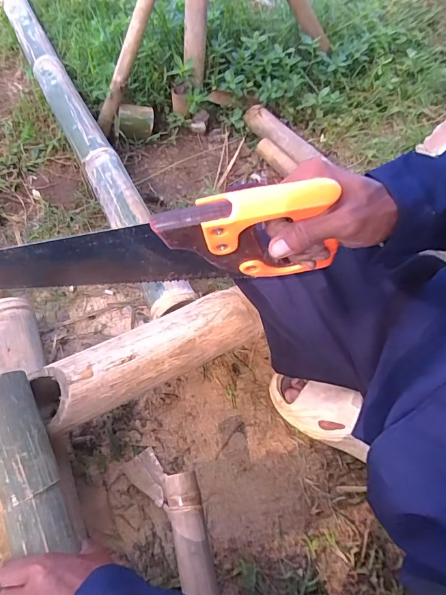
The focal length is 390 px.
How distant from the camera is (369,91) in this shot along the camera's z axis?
3.756 ft

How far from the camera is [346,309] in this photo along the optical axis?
469mm

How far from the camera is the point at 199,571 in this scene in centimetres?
40.4

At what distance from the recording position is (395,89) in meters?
1.165

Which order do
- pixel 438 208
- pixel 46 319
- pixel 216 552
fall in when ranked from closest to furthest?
pixel 438 208
pixel 216 552
pixel 46 319

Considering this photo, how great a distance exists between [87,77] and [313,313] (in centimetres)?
86.7

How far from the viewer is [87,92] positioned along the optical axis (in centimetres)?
97.4

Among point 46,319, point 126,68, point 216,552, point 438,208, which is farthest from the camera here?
point 126,68

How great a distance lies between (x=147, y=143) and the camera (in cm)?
97.9

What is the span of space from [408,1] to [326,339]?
134.7 centimetres

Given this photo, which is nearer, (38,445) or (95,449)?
(38,445)

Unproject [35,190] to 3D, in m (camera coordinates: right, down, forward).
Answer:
(-0.458, -0.262, 0.861)

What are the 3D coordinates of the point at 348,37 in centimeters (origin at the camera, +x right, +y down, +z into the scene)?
(33.6, -73.3, 112.5)

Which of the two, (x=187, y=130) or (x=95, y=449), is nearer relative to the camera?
(x=95, y=449)

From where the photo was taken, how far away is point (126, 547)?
512 mm

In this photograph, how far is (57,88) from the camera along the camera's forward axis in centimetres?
85.4

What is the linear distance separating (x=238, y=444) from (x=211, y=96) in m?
0.857

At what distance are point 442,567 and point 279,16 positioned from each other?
122.8 cm

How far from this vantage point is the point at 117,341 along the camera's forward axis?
1.721 feet

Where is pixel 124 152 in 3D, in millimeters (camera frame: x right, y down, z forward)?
(-263, -380, 960)

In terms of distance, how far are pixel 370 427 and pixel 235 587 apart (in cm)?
27.5

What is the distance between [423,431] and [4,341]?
0.540m
